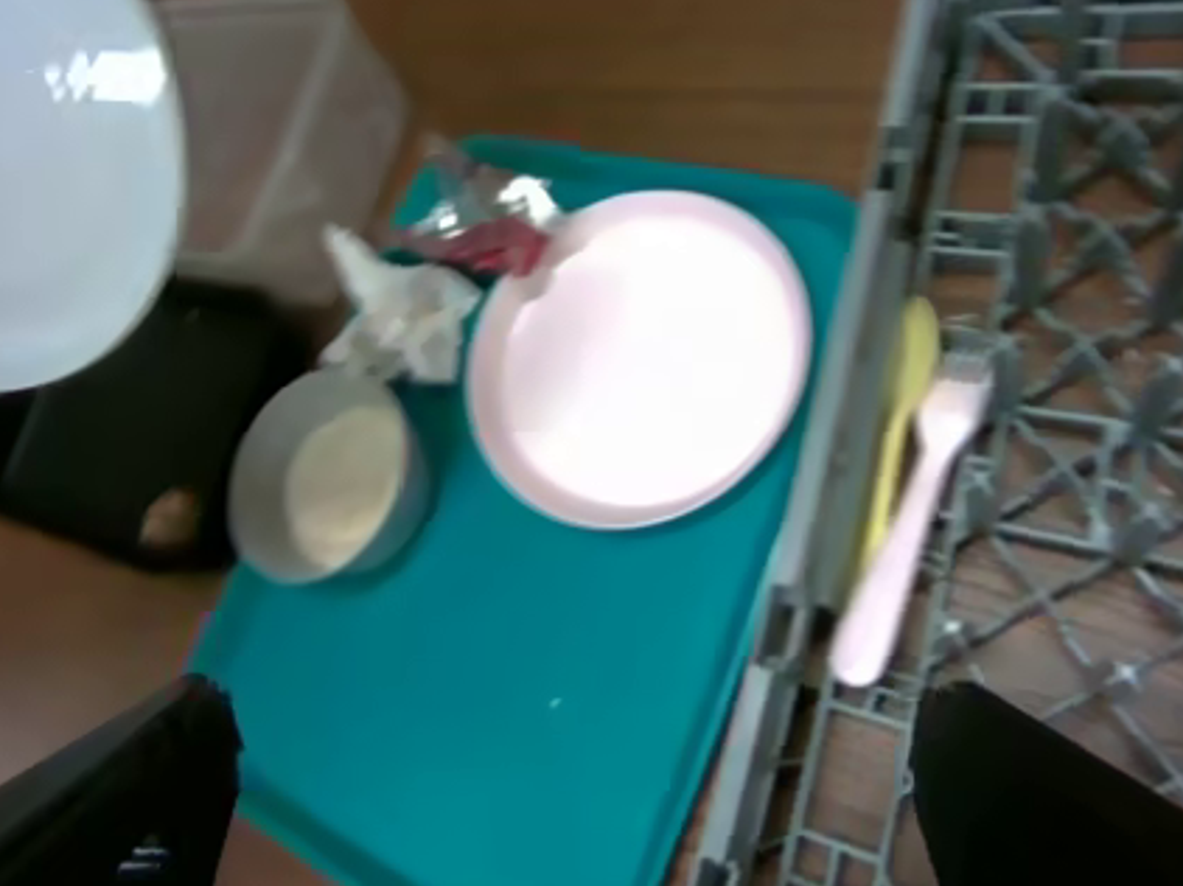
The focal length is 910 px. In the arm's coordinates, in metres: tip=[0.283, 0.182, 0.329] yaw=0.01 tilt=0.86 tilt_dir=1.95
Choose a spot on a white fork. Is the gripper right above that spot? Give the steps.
White fork: pixel (951, 413)
Spot straight below the gripper: (882, 733)
Offset right in the picture ≈ 0.043 m
Offset up in the picture ≈ 0.128 m
Picture right, in the arm's axes = (cos(yaw), sin(yaw)) = (cos(0.01), sin(0.01)) = (1.000, 0.010)
Picture up, in the arm's axes = (-sin(yaw), cos(yaw)) = (-0.010, 1.000)
Move = offset right · picture right + offset up · picture up = 0.043 · (1.000, 0.010) + 0.128 · (-0.010, 1.000) = (0.042, 0.128) m
Target = tip + move = (0.283, 0.182) + (0.042, 0.128) = (0.325, 0.310) m
Length of the move = √(0.042² + 0.128²) = 0.135 m
Lined up (within 0.02 m)? 0.135 ≥ 0.02, so no
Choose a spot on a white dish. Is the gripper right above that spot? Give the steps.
White dish: pixel (640, 357)
Spot straight below the gripper: (882, 733)
Offset right in the picture ≈ -0.106 m
Offset up in the picture ≈ 0.189 m
Picture right, in the arm's axes = (cos(yaw), sin(yaw)) = (cos(0.01), sin(0.01)) = (1.000, 0.010)
Picture up, in the arm's axes = (-sin(yaw), cos(yaw)) = (-0.010, 1.000)
Move = offset right · picture right + offset up · picture up = -0.106 · (1.000, 0.010) + 0.189 · (-0.010, 1.000) = (-0.108, 0.188) m
Target = tip + move = (0.283, 0.182) + (-0.108, 0.188) = (0.175, 0.370) m
Length of the move = √((-0.108)² + 0.188²) = 0.217 m
Lined up (within 0.02 m)? 0.217 ≥ 0.02, so no
